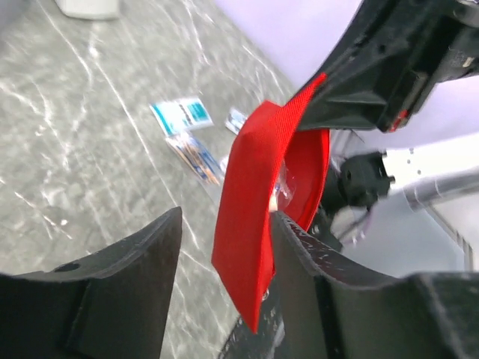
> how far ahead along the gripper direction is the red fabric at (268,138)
about 2.8 in
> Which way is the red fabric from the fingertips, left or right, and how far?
right: 1.0 in
